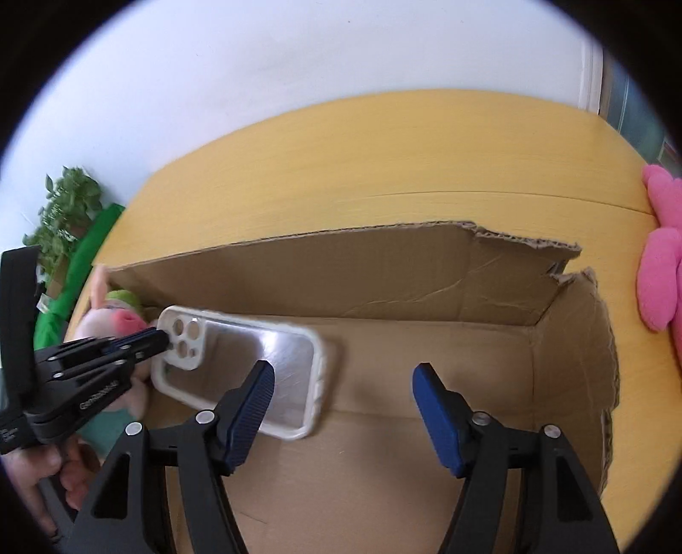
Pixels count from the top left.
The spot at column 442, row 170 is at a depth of 26.1 centimetres.
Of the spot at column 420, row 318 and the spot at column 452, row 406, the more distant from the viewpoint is the spot at column 420, row 318.
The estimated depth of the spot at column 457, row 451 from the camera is 6.4 centimetres.
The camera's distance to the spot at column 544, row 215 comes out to 19.7 centimetres.
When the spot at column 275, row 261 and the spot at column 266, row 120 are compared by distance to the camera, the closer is the spot at column 275, row 261.
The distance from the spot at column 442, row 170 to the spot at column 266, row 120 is 49.4 centimetres.
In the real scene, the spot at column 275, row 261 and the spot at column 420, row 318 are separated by 10.4 centimetres, point to point.
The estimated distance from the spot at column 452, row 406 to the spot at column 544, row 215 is 23.3 centimetres.
